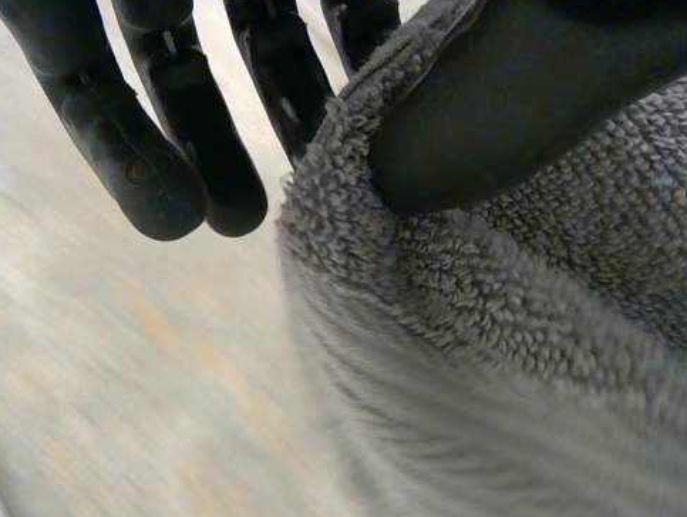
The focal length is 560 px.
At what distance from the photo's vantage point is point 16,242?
0.582 meters

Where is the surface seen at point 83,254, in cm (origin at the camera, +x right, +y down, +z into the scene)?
(-27.5, -0.5, 58.1)

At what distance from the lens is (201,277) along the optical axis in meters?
0.576

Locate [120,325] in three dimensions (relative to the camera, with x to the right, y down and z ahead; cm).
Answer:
(-22.7, 6.8, 56.3)

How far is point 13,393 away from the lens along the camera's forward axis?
0.541 meters

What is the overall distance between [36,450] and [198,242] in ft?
0.824

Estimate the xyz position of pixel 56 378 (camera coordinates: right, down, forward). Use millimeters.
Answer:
(-285, 119, 547)

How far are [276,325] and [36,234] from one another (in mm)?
278

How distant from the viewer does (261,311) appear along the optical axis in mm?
568

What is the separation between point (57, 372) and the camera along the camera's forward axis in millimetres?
549

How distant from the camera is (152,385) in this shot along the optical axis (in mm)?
549

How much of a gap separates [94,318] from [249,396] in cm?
17.9

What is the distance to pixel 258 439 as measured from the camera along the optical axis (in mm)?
536

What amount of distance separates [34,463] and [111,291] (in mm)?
175

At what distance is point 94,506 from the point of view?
0.516 m

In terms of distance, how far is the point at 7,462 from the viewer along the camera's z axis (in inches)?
20.59

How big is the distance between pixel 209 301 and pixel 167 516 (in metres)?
0.203

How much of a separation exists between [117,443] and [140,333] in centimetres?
10.5
